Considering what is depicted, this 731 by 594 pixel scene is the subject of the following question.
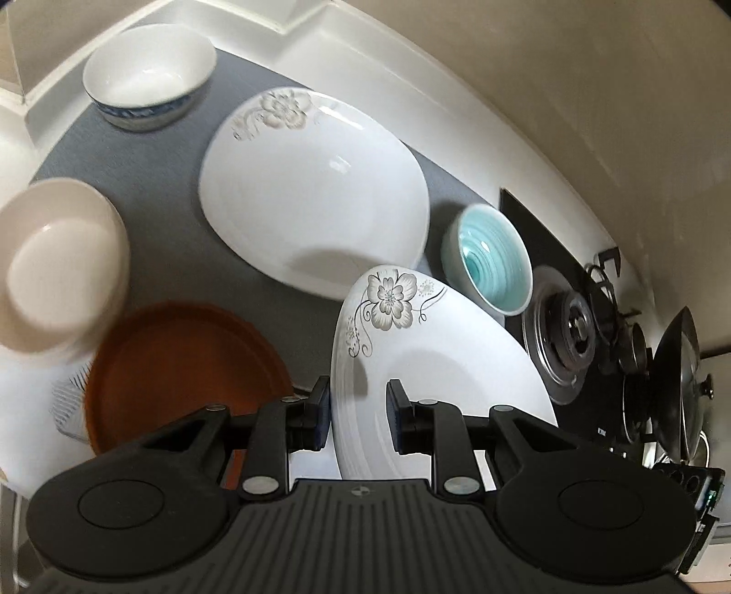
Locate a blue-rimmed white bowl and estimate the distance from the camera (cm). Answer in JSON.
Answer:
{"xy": [146, 78], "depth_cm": 20.0}

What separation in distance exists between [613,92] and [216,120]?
0.54m

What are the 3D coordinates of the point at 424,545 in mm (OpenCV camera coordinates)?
(10, 39, 45)

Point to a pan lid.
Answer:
(685, 379)

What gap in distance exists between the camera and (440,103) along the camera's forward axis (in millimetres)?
440

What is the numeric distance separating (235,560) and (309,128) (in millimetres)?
348

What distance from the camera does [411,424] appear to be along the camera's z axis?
0.337ft

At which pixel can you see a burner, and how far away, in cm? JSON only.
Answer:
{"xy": [570, 334], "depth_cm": 40.1}

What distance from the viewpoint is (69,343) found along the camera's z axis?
6.53 inches

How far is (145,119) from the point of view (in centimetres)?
20.7

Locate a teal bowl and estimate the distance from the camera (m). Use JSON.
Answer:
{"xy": [488, 258], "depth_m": 0.380}

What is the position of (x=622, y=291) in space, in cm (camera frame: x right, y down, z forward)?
(57.5, -3.5, 59.3)

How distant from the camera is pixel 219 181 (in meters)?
0.25

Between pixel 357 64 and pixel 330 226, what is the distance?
277 millimetres

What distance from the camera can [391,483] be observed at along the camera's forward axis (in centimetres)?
6.2

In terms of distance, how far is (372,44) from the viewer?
1.281ft

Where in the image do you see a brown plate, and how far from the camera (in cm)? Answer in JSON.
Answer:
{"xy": [182, 370], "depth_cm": 21.1}

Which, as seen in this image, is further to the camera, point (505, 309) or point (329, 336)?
point (505, 309)

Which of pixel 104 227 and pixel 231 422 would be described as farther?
pixel 104 227

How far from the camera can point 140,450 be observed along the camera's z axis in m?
0.06

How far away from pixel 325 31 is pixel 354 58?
0.07 metres

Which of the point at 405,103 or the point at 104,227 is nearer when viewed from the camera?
the point at 104,227

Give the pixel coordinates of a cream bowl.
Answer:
(55,265)
